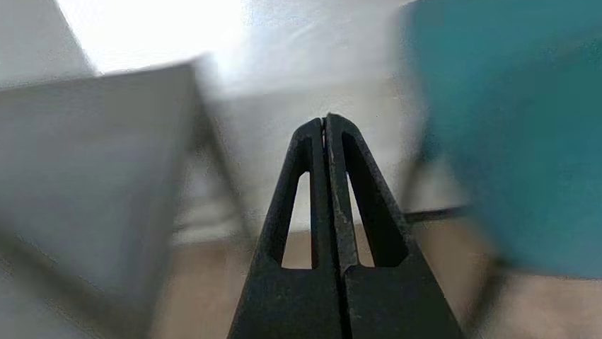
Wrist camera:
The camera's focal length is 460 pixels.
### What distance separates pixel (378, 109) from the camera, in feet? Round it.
4 ft

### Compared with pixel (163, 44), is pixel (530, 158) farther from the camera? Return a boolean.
false

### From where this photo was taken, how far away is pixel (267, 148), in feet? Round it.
4 ft

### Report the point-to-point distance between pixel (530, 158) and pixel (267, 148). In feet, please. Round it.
3 ft

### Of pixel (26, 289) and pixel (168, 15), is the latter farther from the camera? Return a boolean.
true

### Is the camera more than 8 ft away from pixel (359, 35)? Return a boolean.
false

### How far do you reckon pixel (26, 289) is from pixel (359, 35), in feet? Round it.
5 ft

